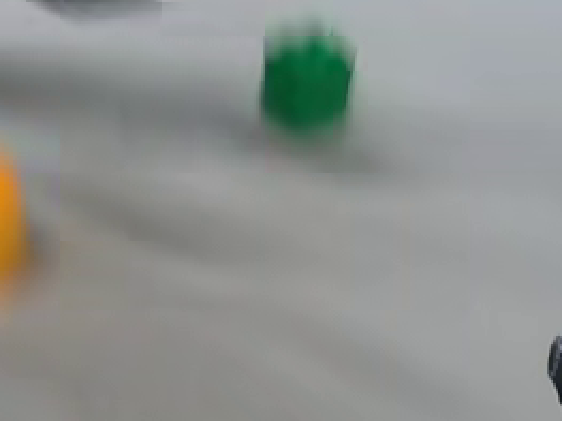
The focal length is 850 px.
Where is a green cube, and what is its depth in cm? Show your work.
Position in the image: (308, 63)
Opposite edges: (302, 133), (312, 29)
Size in pixels = √((312 - 302)² + (133 - 29)²) = 104 px
Real size ≈ 4.8 cm
Distance from the camera = focal length × real size / size in pixels = 850 × 4.8 / 104 = 39.2 cm
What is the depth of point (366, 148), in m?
0.372
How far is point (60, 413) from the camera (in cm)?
25.4
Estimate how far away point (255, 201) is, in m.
0.338
